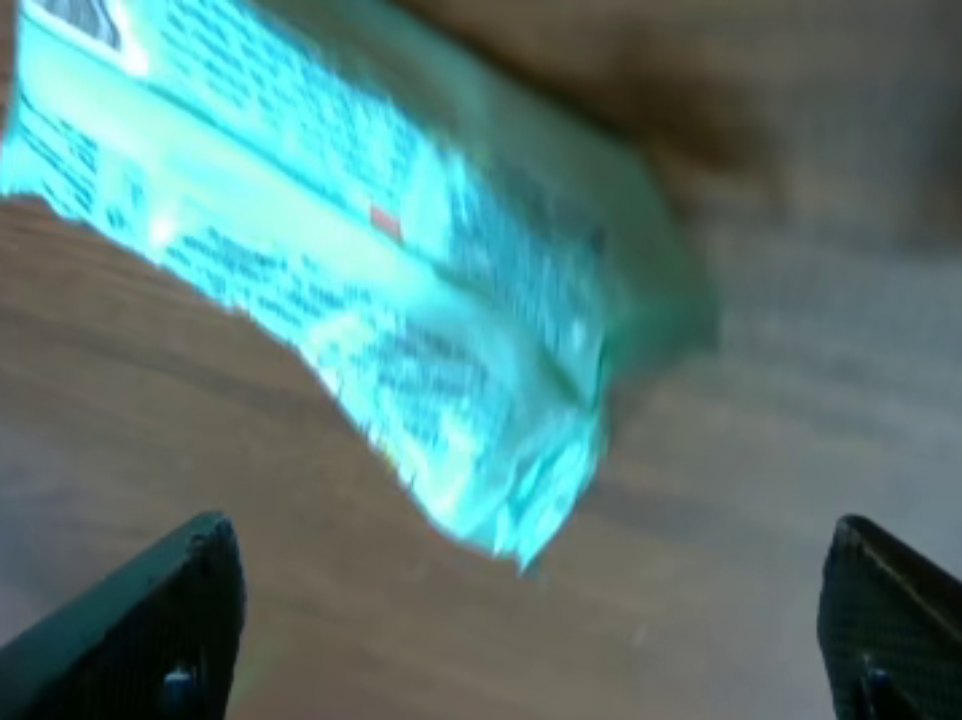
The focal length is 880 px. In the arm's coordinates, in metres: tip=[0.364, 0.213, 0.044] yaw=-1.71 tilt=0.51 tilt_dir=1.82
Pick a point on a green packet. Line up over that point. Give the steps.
Green packet: pixel (256, 124)
Spot straight below the gripper: (670, 323)
Gap right in the picture ≈ -0.055 m
Gap up in the picture ≈ 0.029 m
Picture right, in the arm's axes = (cos(yaw), sin(yaw)) = (cos(-1.71), sin(-1.71)) = (-0.139, -0.990)
Picture up, in the arm's axes = (-sin(yaw), cos(yaw)) = (0.990, -0.139)
Move = gap right × picture right + gap up × picture up = -0.055 × (-0.139, -0.990) + 0.029 × (0.990, -0.139) = (0.036, 0.050) m
Goal = tip + move = (0.364, 0.213) + (0.036, 0.050) = (0.400, 0.263) m
Distance to move = √(0.036² + 0.050²) = 0.062 m
Lined up already (within 0.02 m)? 0.062 ≥ 0.02, so no
